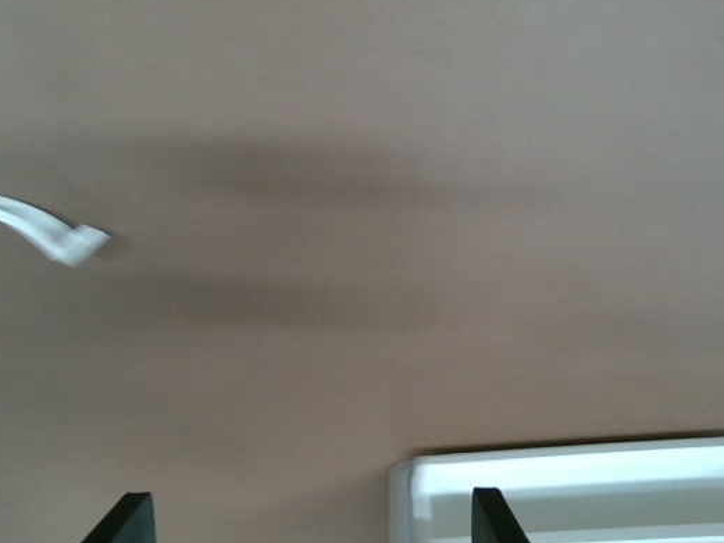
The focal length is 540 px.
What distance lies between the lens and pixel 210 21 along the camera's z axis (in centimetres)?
33.8

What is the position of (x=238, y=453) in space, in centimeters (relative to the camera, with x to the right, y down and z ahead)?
(-10.2, 15.1, 43.6)

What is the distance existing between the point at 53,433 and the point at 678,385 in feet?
1.64

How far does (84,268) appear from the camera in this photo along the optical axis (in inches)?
15.37

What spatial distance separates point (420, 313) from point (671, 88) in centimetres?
21.3

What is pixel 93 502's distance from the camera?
0.46m

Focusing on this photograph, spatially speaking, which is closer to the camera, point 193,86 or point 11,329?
point 193,86

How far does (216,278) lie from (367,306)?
112 millimetres

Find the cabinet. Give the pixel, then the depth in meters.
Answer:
(595, 507), 0.411 meters

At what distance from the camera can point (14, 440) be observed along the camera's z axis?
1.447 feet

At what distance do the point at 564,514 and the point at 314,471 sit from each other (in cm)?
20.1

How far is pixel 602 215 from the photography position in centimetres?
36.6

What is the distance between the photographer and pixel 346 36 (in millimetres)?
338

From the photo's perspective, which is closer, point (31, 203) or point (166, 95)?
point (166, 95)

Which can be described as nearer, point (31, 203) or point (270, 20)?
point (270, 20)

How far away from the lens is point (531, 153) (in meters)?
0.35

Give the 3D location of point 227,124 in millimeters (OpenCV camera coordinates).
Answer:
(-89, -96, 356)

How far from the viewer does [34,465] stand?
1.472 feet
